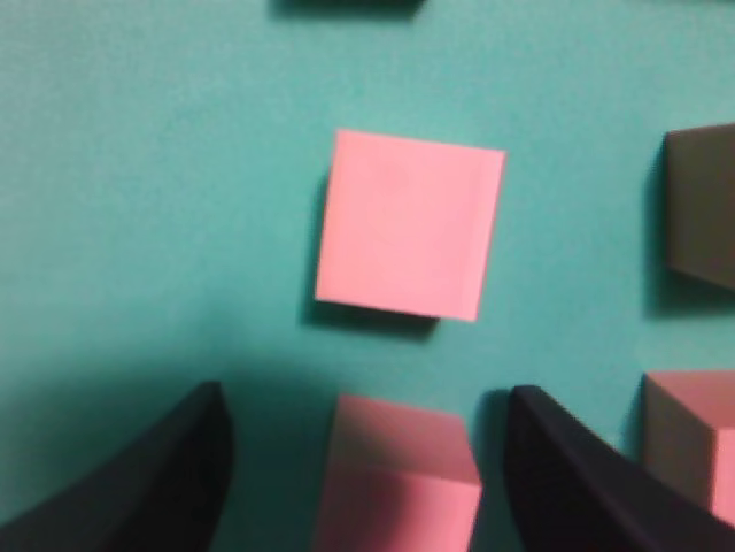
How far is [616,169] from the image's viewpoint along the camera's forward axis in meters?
0.13

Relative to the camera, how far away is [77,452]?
0.14m

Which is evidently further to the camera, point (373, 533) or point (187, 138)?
point (187, 138)

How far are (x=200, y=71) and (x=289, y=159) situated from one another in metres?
0.03

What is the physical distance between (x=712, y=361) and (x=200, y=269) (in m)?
0.12

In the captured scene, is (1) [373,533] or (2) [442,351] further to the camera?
(2) [442,351]

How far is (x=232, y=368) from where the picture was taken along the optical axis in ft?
0.45

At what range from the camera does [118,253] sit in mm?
135

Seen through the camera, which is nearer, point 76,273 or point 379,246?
point 379,246

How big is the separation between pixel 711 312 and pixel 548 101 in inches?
2.41

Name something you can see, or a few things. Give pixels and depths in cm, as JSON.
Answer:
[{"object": "shaded cube", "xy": [701, 207], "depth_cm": 11.3}, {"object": "pink cube", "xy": [689, 443], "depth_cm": 11.4}]

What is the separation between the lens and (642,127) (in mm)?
125

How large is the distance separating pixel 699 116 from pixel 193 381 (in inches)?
5.14

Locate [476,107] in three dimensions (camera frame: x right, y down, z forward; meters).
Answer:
(0.024, -0.033, 0.126)

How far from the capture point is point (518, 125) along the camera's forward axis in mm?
127

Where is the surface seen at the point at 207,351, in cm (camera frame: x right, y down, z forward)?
(-3.9, 2.3, 13.7)

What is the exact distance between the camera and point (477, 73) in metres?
0.12

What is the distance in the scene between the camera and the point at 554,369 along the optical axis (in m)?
0.14
